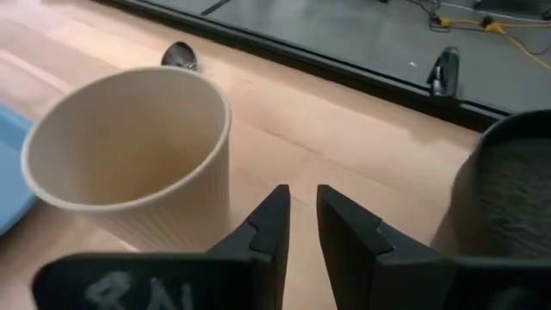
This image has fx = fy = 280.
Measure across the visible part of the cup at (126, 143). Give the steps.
Real size ≈ 8.1 cm
Opposite edges: (126, 71), (126, 242)
Size in the image = 242 - 71 = 171 px
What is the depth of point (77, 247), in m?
0.185
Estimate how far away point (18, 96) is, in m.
0.272
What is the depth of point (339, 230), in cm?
8.0
